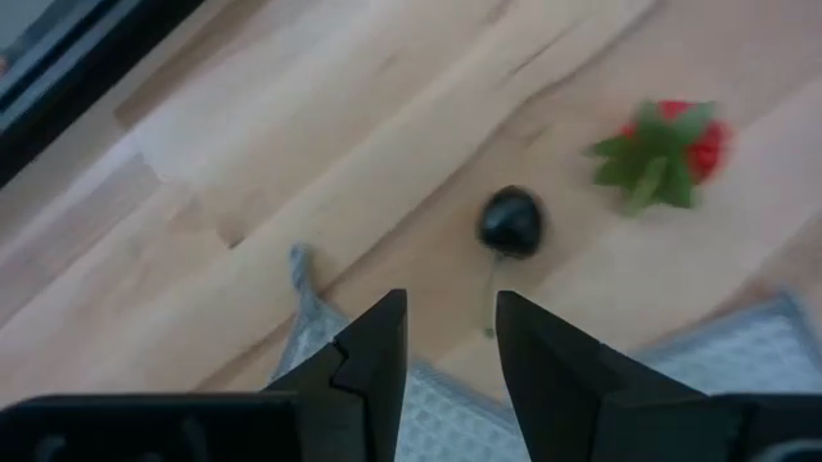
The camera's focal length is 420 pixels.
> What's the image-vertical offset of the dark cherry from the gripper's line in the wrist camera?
Up 8 mm
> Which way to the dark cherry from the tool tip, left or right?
Right
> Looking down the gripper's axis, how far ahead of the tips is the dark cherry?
42 mm
